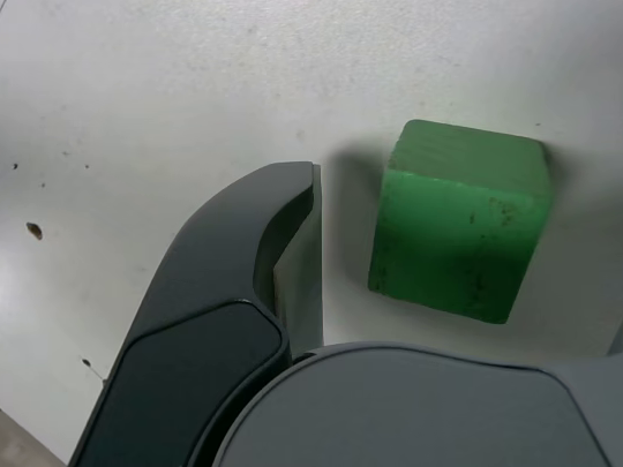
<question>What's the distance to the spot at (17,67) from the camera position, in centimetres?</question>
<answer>17.7 centimetres</answer>
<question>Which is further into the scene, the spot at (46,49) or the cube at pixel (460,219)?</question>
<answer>The spot at (46,49)</answer>
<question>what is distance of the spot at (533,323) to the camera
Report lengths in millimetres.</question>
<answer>160 millimetres</answer>
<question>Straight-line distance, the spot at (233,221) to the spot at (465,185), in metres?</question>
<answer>0.051 metres</answer>
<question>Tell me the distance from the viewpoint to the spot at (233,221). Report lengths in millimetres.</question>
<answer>93 millimetres</answer>
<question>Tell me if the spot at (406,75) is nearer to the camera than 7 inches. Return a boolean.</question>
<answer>True</answer>
